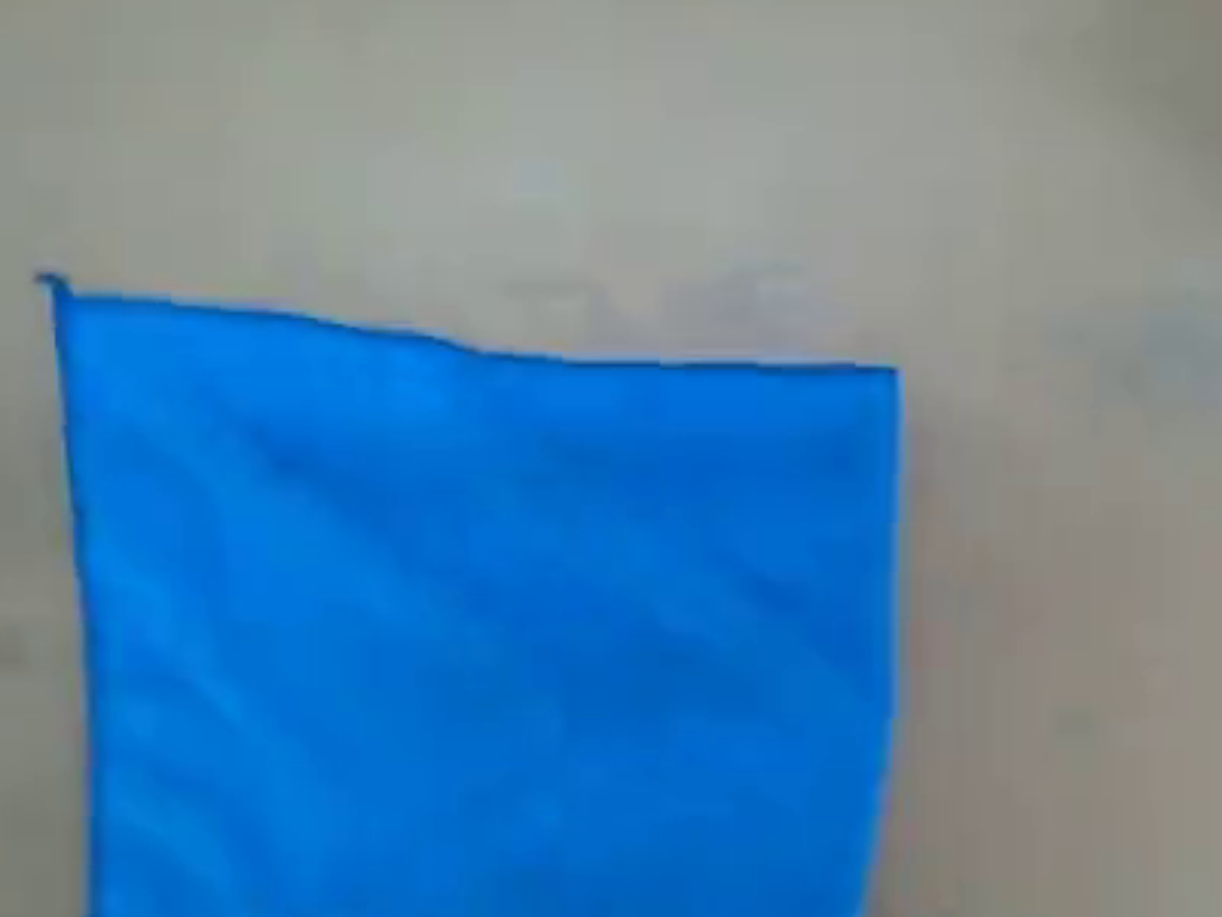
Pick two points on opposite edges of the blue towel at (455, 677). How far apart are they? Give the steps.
Real span ≈ 37.1 cm
Opposite edges: (90, 677), (890, 677)
Apparent span = 890 − 90 = 800 px
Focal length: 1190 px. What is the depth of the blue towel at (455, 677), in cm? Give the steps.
Distance = focal length × real span / apparent span = 1190 × 37.1 / 800 = 55.2 cm
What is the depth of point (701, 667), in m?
0.568
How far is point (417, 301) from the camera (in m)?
0.515
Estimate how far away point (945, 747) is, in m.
0.599
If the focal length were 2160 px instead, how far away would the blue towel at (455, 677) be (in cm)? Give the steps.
Distance = focal length × real span / apparent span = 2160 × 37.1 / 800 = 100.2 cm
